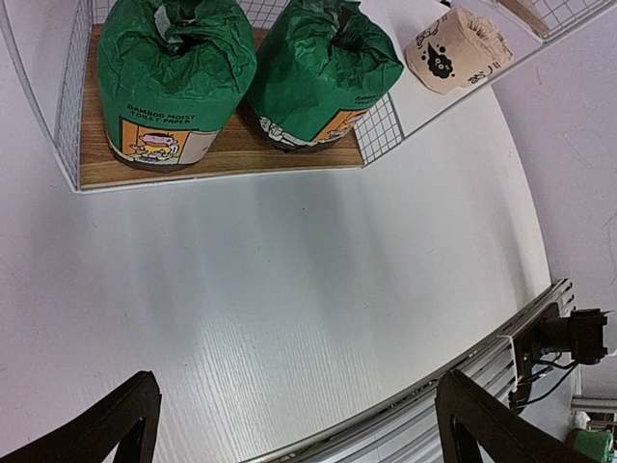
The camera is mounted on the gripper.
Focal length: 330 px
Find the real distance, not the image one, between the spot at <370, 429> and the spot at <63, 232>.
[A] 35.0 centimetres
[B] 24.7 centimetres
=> [A]
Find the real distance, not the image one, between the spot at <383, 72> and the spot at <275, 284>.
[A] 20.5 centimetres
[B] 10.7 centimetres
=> [A]
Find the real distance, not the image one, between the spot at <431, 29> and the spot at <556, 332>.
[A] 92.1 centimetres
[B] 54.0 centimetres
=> [B]
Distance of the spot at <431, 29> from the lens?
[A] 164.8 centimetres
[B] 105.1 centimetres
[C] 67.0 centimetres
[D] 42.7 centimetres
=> [D]
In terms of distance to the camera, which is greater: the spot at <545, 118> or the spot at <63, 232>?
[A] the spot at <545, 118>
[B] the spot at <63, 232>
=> [A]
